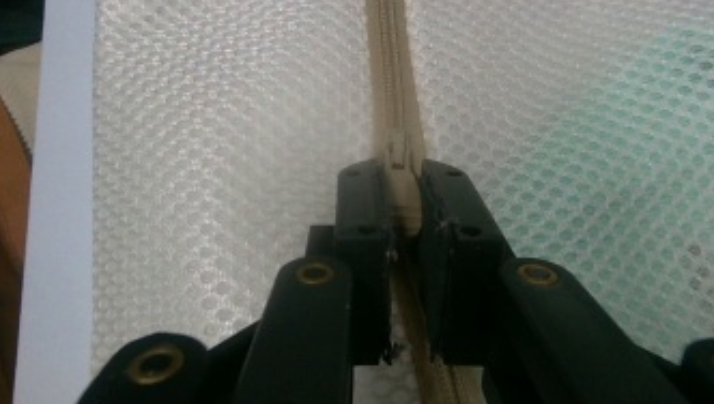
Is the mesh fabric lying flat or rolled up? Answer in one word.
Flat
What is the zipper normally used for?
Opening and closing fabric items
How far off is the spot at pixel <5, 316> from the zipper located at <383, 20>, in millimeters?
roughly 181 mm
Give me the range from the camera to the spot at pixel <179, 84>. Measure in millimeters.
roughly 126 mm
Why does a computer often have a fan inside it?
The fan moves air to keep the parts from getting too hot.
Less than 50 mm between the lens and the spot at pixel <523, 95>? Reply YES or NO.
NO
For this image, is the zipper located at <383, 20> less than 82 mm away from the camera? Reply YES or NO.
NO
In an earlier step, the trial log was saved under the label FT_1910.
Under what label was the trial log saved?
FT_1910
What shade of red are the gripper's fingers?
The gripper's fingers are black, not red.
